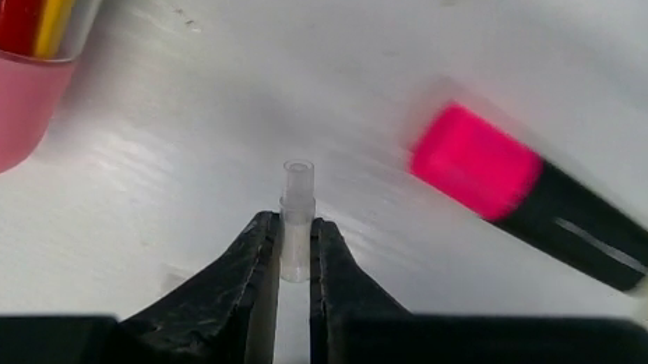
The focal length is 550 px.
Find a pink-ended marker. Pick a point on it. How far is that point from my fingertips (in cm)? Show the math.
Where the fingertips would meet: at (294, 229), depth ≈ 14.9 cm
Pink-ended marker: at (534, 198), depth ≈ 17.1 cm
Forward = object depth - fingertip depth = 17.1 - 14.9 = 2.2 cm
Right of the fingertips ≈ 7.4 cm
Down from the fingertips ≈ -0.7 cm
Straight-line distance = sqrt(forward^2 + right^2 + down^2) = sqrt(2.2^2 + 7.4^2 + (-0.7)^2) = 7.8 cm
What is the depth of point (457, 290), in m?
0.20
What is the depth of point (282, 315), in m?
0.11
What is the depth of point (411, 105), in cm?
17.2
